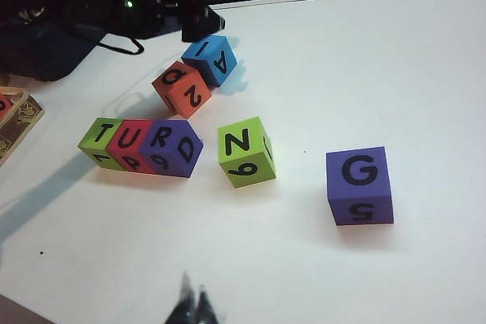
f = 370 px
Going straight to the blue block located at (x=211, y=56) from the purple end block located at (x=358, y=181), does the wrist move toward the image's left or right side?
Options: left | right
left
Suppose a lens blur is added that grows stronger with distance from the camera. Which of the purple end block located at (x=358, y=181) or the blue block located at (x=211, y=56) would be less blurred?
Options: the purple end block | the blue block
the purple end block
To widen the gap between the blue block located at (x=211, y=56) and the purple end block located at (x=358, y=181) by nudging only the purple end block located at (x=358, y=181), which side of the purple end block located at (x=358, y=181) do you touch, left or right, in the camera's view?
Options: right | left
left
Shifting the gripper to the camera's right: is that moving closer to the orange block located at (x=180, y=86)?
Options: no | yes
no
